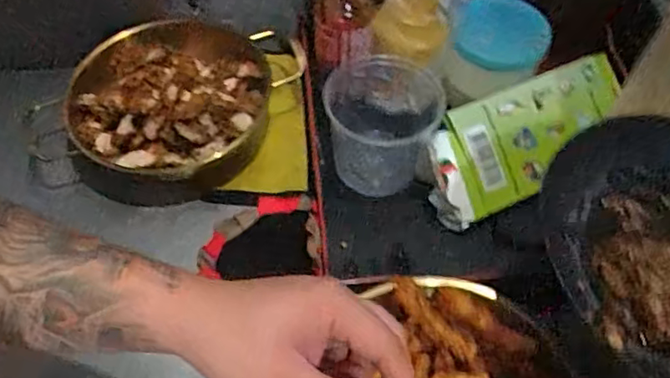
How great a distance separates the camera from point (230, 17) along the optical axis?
0.734 m

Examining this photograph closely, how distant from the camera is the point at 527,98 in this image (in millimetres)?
626

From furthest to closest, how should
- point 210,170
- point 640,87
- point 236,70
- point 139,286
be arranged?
point 236,70 → point 210,170 → point 640,87 → point 139,286

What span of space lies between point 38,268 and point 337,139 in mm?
359

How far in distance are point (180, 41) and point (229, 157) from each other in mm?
187

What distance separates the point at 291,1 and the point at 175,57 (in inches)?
5.85

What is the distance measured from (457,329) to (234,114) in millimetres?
315

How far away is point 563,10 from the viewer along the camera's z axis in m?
0.700

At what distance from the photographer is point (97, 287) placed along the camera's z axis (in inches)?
12.77

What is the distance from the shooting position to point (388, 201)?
2.110 feet

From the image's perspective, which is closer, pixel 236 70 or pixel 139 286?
pixel 139 286

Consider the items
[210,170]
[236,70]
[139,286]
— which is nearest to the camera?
[139,286]

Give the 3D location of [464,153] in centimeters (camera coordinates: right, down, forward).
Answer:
(12.8, -3.5, 59.6)

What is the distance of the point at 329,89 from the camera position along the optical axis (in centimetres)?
66.9

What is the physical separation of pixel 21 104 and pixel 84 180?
4.64 inches

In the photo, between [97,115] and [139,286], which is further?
[97,115]

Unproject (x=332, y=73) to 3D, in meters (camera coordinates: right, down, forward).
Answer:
(-0.002, -0.126, 0.654)

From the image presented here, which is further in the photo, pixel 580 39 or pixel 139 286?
pixel 580 39

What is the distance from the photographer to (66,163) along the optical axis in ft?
2.107

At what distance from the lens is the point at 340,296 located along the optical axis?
0.323 m

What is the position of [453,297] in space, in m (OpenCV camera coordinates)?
(0.101, 0.092, 0.513)

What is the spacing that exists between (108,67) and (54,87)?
6.2 centimetres

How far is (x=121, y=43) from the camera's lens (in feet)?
2.259
